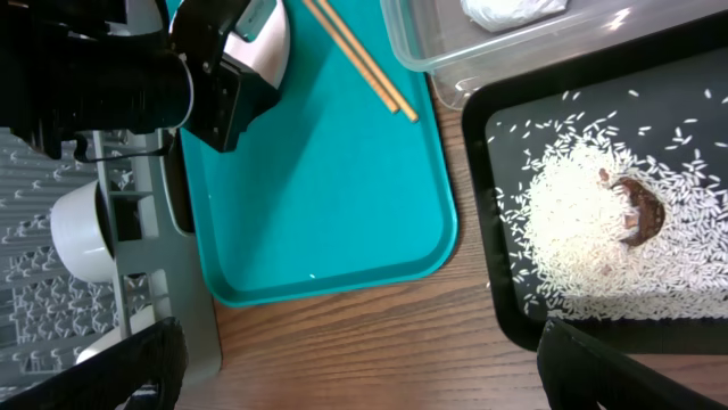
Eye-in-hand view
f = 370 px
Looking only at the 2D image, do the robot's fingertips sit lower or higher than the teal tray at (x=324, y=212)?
In the 2D image, the robot's fingertips appear lower than the teal tray at (x=324, y=212).
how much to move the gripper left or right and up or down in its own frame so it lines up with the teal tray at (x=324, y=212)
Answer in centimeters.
The sideways and vertical offset from the gripper's axis to the teal tray at (x=324, y=212) is 3.8 cm to the left and 9.0 cm down.
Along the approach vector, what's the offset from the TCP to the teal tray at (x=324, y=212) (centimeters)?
26.1 cm forward.
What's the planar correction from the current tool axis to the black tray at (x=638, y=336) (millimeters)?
Go 185 mm to the right and 111 mm down.
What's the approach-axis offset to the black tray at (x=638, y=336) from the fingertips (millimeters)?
Roughly 115 mm ahead of the tips.
